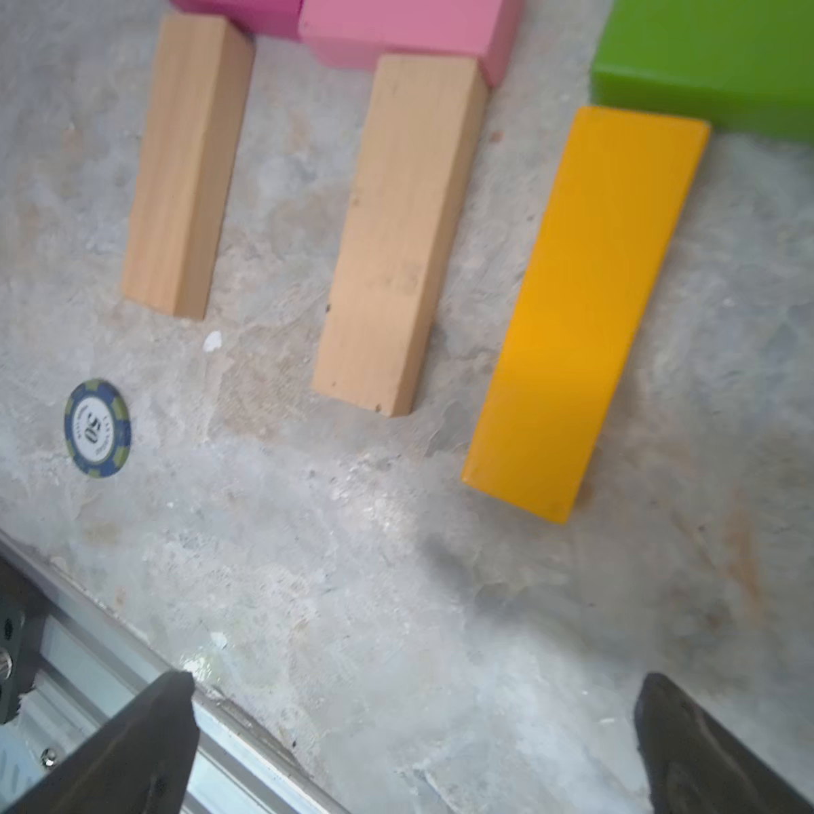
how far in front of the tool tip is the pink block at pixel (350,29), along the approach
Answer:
10.1 centimeters.
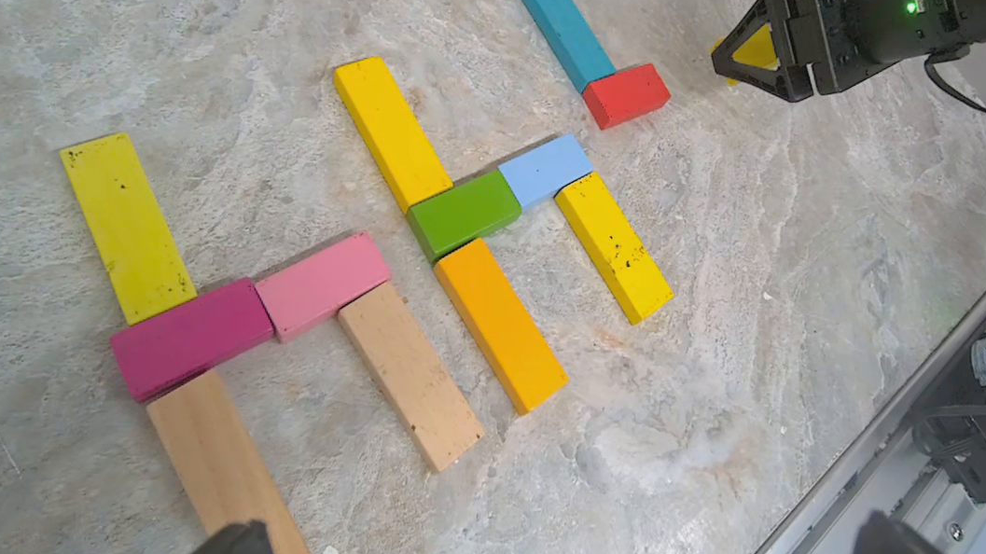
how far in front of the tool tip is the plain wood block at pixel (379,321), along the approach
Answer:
19.1 centimeters.
